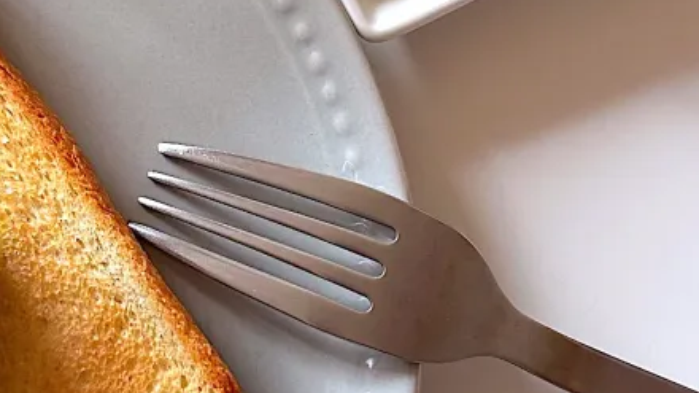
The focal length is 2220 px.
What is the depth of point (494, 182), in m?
0.455
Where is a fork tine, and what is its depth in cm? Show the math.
Pixel: (278, 217)
Endpoints: (148, 175), (390, 245)
Size in the image = √((390 − 148)² + (245 − 175)²) = 252 px
Actual size ≈ 4.9 cm
Distance = focal length × actual size / size in the image = 2220 × 4.9 / 252 = 43.2 cm
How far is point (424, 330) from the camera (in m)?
0.432
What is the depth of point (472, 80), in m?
0.458
